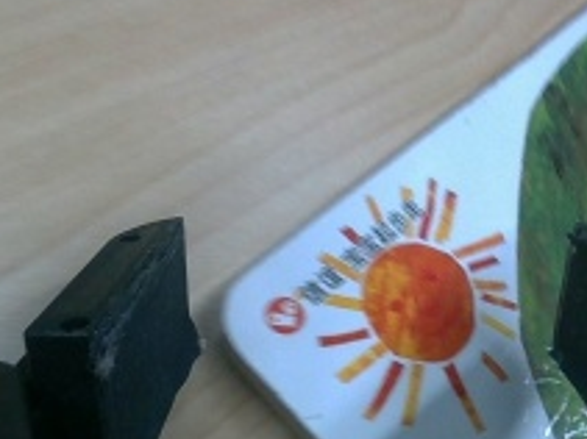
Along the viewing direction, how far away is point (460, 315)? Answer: 122 millimeters
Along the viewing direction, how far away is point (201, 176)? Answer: 128 millimeters
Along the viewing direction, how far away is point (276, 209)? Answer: 127 millimeters
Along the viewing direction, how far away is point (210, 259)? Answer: 119 millimeters
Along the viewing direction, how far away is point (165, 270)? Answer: 83 millimeters
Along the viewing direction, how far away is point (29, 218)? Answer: 116 millimeters
